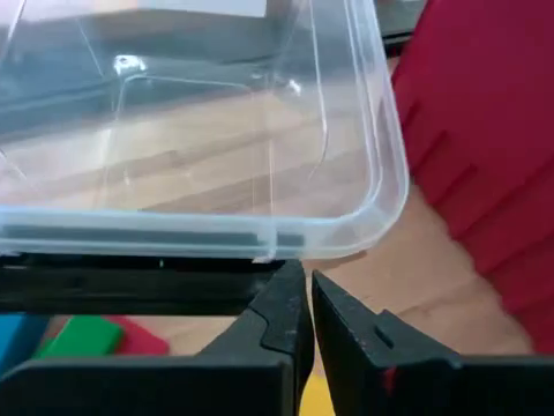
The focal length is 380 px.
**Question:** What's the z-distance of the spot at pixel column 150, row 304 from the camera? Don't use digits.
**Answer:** five inches

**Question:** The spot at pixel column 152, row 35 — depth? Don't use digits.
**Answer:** thirteen inches

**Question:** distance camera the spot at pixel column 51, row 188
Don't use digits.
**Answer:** eleven inches

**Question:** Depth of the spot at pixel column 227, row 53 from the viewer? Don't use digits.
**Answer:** fourteen inches

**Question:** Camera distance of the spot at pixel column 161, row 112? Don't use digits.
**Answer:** thirteen inches

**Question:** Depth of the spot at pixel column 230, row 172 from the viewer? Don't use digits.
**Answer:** twelve inches

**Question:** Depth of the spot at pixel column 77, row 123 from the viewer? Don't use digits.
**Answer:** twelve inches

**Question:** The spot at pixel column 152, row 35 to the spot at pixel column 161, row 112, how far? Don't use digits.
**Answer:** three inches

